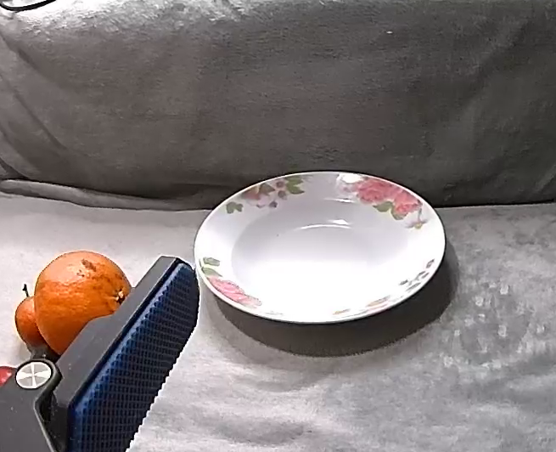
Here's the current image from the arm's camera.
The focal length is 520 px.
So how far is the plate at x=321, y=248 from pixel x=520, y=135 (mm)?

Approx. 189 mm.

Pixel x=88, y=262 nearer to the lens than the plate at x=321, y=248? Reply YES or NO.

YES.

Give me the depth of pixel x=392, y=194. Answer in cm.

Approx. 41.6 cm.

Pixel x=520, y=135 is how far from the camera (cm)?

Approx. 39.3 cm.

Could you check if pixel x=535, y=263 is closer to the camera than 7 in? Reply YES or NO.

NO.

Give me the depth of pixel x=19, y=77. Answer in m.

Approx. 0.443 m.

